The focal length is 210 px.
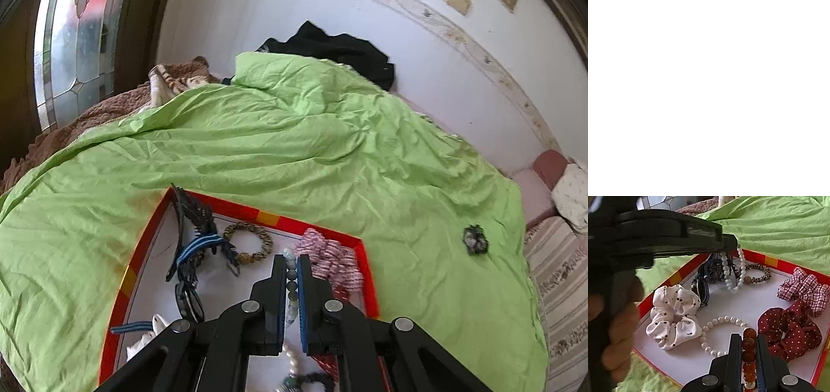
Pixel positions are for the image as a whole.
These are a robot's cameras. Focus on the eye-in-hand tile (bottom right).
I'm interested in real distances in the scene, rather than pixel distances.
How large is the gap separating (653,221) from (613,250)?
25 mm

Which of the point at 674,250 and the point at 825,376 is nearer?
the point at 674,250

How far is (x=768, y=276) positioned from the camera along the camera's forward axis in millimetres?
340

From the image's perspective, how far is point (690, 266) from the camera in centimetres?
37.3

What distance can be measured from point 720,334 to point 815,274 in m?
0.189

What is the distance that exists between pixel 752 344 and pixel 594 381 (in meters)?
0.106

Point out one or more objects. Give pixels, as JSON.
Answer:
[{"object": "amber bead bracelet", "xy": [749, 357]}]

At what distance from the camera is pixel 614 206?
0.094 m

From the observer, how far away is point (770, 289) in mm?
325

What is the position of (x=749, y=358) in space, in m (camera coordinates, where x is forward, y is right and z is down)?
(0.111, 0.022, 0.037)

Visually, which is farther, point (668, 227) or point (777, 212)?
point (777, 212)

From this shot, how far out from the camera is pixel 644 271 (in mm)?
413

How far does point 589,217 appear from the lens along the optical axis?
0.083m

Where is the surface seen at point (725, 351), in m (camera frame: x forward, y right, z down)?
(0.252, 0.020, 0.073)

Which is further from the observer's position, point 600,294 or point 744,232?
point 744,232

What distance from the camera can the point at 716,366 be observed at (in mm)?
92

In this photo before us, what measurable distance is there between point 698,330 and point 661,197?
0.916 meters

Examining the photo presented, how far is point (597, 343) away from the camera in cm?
11.5
